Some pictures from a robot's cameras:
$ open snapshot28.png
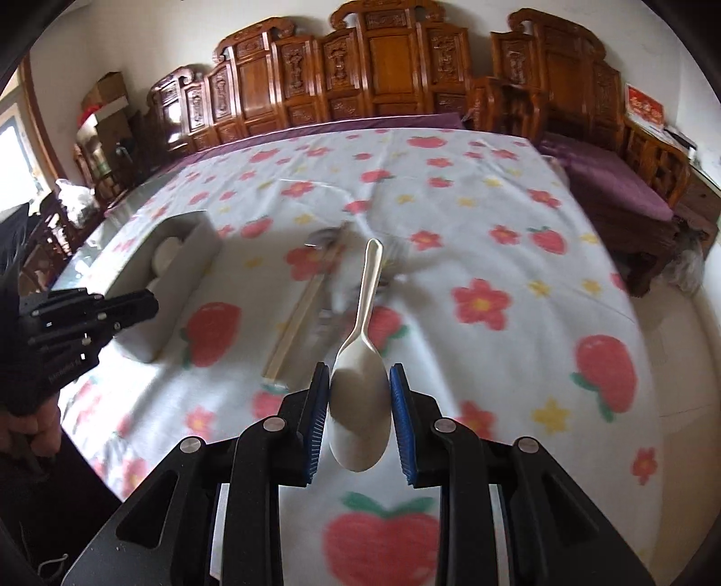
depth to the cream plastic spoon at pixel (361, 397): 4.4 inches
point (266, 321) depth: 9.9 inches
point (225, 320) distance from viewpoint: 10.3 inches
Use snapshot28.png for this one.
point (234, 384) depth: 8.4 inches
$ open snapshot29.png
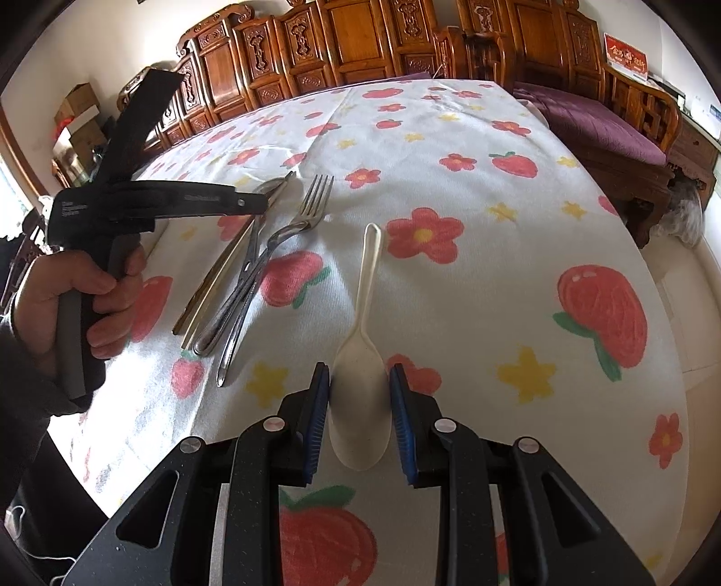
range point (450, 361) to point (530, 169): 8.5 inches
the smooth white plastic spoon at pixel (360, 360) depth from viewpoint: 4.7 inches
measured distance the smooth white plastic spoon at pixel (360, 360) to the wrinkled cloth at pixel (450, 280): 3.2 inches
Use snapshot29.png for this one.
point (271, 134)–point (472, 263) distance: 16.3 inches
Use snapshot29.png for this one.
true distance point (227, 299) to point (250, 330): 1.6 inches
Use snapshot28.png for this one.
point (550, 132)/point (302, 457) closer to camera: Point (302, 457)
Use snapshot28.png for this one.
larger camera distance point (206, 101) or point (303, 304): Point (206, 101)
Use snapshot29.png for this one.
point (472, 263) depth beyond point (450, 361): 1.2 inches
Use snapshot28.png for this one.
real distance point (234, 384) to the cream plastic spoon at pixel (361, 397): 6.0 inches
